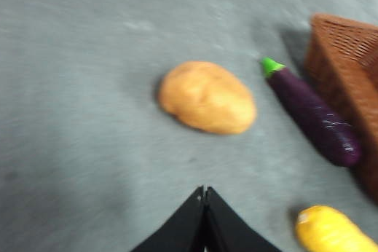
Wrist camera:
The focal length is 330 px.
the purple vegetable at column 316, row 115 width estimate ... 4.0cm
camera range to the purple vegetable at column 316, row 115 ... 38.0cm
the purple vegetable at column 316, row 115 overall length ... 16.9cm
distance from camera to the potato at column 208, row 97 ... 28.7cm
